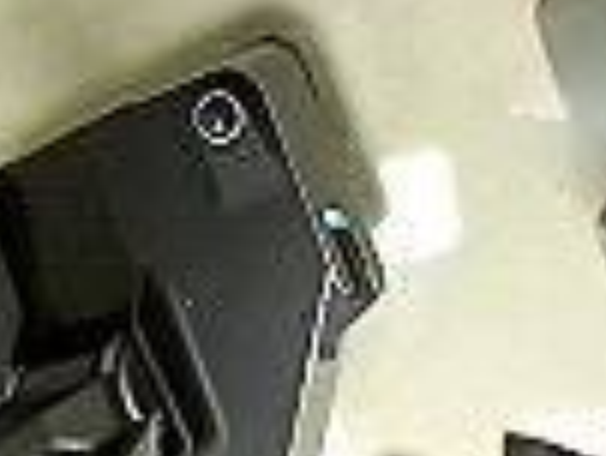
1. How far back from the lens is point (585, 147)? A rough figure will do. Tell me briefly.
0.77 metres, roughly.
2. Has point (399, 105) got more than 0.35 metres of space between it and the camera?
yes
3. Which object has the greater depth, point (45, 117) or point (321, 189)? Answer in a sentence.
Point (45, 117) is farther.
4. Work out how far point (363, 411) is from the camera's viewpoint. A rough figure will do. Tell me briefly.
Depth: 0.95 metres.
